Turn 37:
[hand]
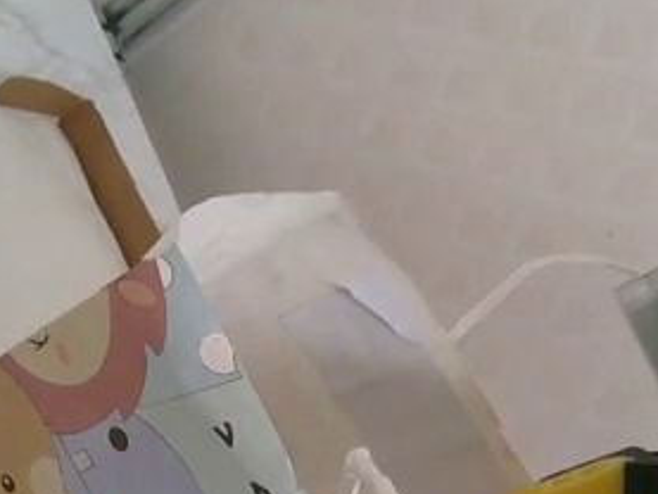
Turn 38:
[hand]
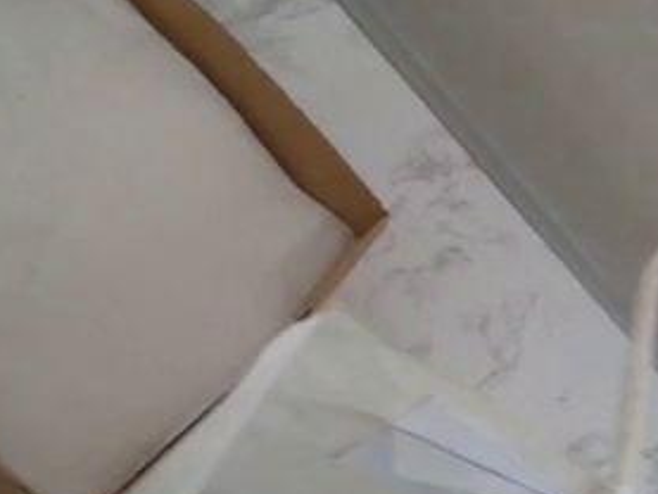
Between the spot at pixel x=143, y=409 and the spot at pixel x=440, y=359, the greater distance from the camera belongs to the spot at pixel x=440, y=359.
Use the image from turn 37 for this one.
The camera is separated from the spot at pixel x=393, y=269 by thirty-two centimetres.
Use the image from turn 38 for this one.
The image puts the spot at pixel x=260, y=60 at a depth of fifty-two centimetres.
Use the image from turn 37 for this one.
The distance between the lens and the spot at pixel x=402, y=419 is thirty-two centimetres.
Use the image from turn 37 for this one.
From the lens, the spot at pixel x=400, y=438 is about thirty-two centimetres away.
